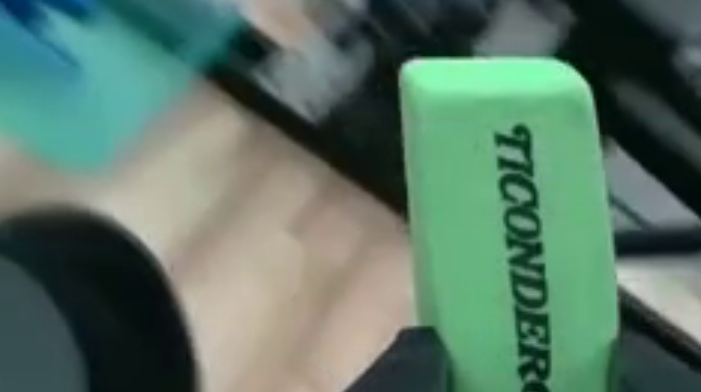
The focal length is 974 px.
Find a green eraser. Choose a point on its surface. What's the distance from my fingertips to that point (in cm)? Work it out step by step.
Where the fingertips would meet: pixel (524, 372), depth ≈ 11.0 cm
Green eraser: pixel (507, 315), depth ≈ 10.3 cm
Ahead = object depth - fingertip depth = 10.3 - 11.0 = -0.7 cm
Right of the fingertips ≈ -0.2 cm
Down from the fingertips ≈ -0.7 cm
Straight-line distance = √(ahead² + right² + down²) = √((-0.7)² + (-0.2)² + (-0.7)²) = 1.0 cm
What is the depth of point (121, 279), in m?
0.277
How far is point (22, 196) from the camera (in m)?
0.516
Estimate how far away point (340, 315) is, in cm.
59.2
